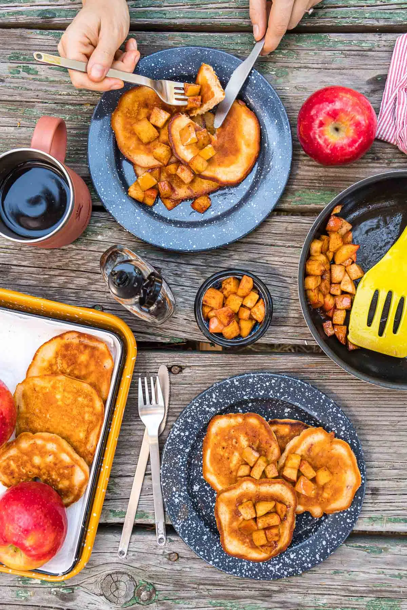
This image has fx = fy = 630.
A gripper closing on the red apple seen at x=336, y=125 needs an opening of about 8.6 centimeters.
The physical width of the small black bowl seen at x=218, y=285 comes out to 9.0 centimeters.
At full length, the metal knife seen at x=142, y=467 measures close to 22.6 centimeters.
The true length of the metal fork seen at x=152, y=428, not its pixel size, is 19.5 centimeters.
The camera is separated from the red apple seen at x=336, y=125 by 68.5 centimeters.
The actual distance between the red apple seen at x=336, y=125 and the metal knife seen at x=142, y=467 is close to 44.3 centimeters.
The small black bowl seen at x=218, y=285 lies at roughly 72.6 centimeters from the camera.
